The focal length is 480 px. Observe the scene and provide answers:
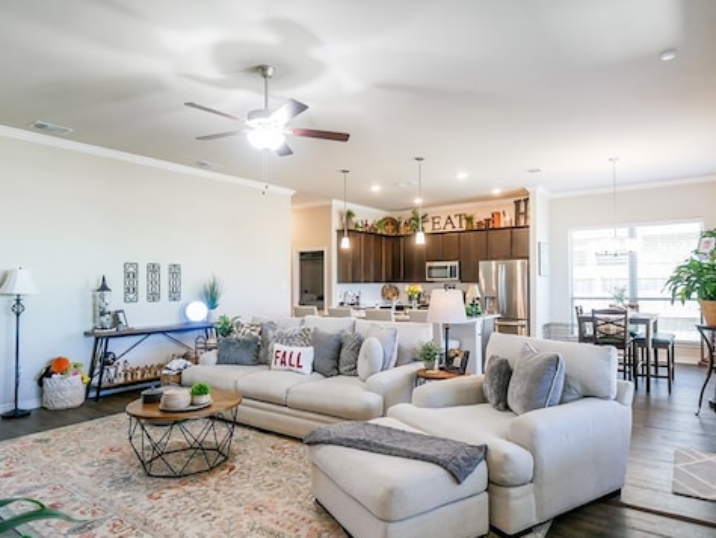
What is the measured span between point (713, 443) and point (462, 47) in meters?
3.63

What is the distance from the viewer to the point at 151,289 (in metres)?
6.19

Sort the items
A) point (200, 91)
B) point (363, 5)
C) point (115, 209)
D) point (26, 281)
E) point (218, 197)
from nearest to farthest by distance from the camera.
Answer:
point (363, 5) < point (200, 91) < point (26, 281) < point (115, 209) < point (218, 197)

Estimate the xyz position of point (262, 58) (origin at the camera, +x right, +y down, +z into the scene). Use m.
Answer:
(-0.66, -1.46, 3.38)

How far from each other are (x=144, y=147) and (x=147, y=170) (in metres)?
0.62

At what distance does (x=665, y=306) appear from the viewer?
7518 mm

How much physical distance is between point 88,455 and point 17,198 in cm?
295

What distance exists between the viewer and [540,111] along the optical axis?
4.33 meters

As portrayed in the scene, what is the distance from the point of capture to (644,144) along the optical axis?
17.6 feet

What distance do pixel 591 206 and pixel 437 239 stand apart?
2.75 meters

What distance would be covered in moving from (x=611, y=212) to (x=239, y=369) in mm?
6481

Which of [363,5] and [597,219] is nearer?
[363,5]

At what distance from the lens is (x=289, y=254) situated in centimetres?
805

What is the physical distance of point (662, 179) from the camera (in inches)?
284

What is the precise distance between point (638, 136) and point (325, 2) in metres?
3.95

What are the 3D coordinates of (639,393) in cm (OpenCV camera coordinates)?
(325, 144, 549)

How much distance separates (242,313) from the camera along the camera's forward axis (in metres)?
7.27

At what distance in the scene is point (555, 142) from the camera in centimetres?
530

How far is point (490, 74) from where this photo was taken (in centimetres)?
360

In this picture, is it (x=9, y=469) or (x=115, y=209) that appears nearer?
(x=9, y=469)

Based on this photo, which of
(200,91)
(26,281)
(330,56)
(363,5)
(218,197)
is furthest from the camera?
(218,197)

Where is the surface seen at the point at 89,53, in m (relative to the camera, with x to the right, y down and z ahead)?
(-1.84, -1.48, 3.36)

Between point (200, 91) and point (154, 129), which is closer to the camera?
point (200, 91)
